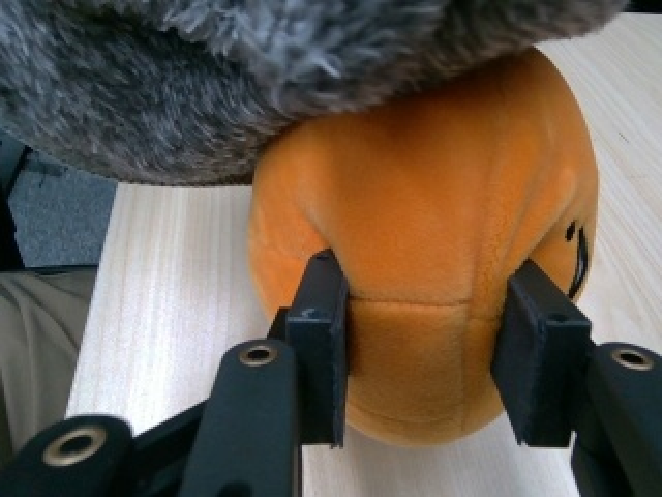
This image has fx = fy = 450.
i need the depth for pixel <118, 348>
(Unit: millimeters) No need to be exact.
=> It's 196 millimetres away.
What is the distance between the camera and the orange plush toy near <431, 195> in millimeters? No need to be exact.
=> Roughly 80 millimetres from the viewpoint.
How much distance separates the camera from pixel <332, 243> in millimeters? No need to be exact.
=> Maybe 89 millimetres.
